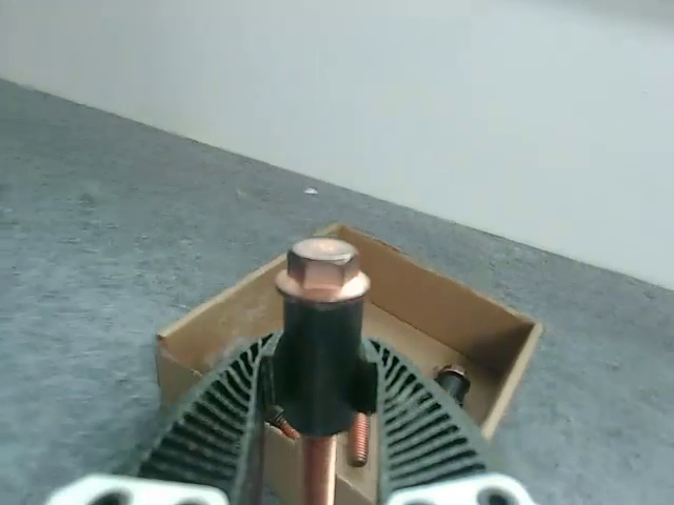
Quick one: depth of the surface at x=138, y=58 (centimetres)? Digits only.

49.9

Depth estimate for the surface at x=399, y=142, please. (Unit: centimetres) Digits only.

45.7

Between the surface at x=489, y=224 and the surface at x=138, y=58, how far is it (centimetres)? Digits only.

40.1

